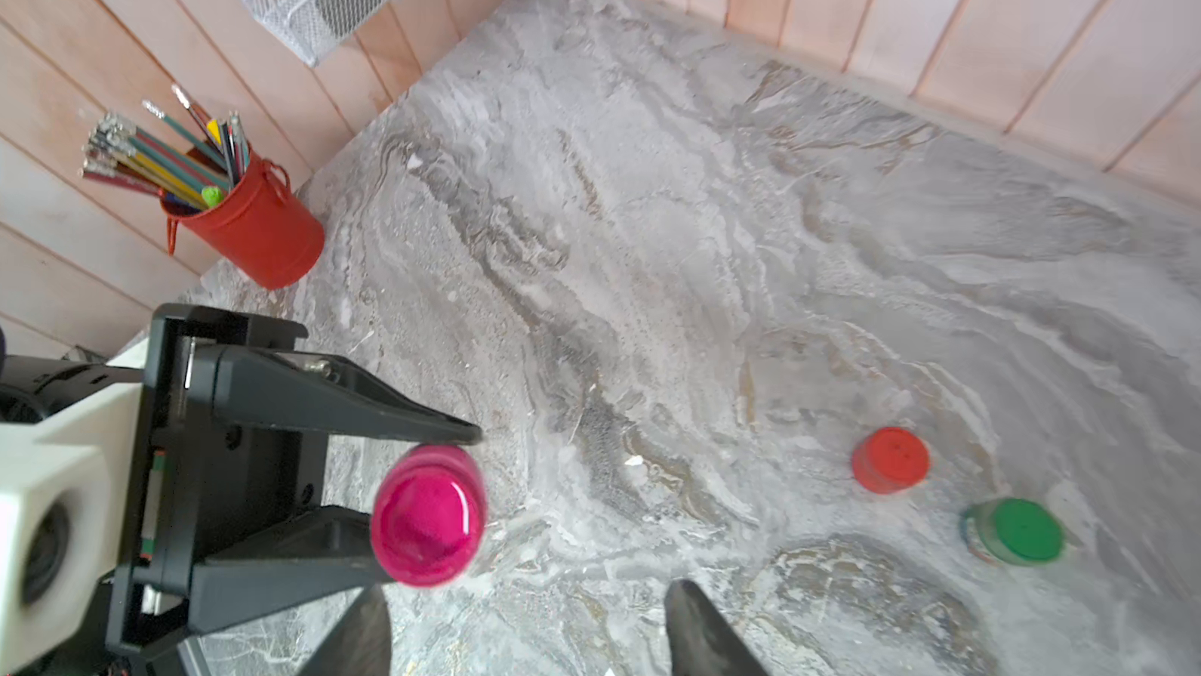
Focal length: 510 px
If the pink lid at (429,517) tows the paint jar at (1012,529) behind it, which way is the pair heading in the image, left or right? Return JSON.
Answer: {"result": "left"}
Is it untrue that the pink lid at (429,517) is not right of the paint jar at (1012,529)? Return JSON.
Answer: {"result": "no"}
